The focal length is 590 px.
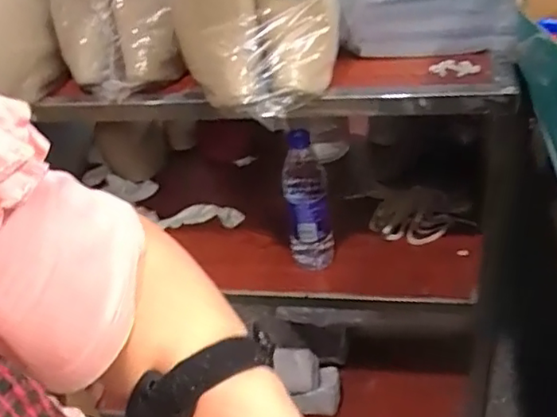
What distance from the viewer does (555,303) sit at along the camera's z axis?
44.37 inches

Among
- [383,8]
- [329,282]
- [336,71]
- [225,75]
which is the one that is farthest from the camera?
[329,282]

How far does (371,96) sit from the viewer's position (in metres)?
0.666

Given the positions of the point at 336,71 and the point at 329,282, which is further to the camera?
the point at 329,282

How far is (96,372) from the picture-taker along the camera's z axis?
28.3cm

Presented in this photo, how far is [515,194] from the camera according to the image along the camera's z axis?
1.068 metres

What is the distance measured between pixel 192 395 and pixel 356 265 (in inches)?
24.87

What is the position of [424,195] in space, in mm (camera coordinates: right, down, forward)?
(249, -22, 995)

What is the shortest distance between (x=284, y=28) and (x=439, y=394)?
795 mm

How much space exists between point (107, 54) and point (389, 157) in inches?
25.17

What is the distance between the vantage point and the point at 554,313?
3.725ft

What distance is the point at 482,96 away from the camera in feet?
2.046

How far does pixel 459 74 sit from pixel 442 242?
1.026ft

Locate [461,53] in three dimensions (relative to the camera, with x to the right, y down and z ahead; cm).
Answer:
(22.6, -19.1, 71.6)

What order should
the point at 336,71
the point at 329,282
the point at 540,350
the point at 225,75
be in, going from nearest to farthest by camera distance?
1. the point at 225,75
2. the point at 336,71
3. the point at 329,282
4. the point at 540,350

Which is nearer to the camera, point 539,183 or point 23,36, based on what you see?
point 23,36

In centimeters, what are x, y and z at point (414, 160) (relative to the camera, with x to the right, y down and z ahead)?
(27.4, -9.8, 117.7)

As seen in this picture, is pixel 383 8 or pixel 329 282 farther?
pixel 329 282

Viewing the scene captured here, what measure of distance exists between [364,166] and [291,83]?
25.40 inches

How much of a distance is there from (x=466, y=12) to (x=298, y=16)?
207 mm

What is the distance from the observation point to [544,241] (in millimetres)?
1064

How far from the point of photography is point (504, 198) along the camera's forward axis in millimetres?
1093

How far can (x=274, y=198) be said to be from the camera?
1179 mm
